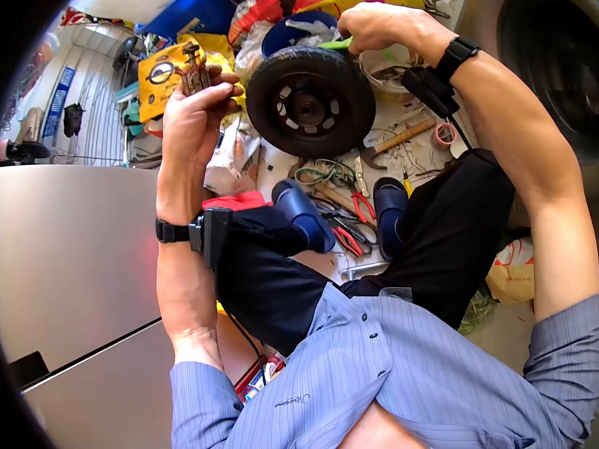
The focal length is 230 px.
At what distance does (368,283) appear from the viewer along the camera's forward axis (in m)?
0.446

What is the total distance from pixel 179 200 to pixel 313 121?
532 millimetres

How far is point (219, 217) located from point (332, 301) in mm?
249

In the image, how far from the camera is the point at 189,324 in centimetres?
26.3

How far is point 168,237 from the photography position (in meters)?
0.240

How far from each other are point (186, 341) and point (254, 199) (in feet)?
1.989

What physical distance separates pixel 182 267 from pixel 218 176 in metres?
0.604

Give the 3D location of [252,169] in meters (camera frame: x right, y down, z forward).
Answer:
(-0.185, -0.212, 0.862)

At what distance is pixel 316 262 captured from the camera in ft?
2.743

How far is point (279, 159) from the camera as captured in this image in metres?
0.865

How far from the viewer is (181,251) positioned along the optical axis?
0.805 feet

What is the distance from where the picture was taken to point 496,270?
491 mm

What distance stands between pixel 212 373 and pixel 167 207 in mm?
197

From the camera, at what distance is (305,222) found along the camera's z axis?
66.9 cm

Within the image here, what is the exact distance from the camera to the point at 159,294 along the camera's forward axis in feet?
0.852

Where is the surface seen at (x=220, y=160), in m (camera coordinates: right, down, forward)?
(-0.265, -0.211, 0.714)

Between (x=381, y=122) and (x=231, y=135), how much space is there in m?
0.519

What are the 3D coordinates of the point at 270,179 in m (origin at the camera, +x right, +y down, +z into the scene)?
(-0.116, -0.177, 0.888)
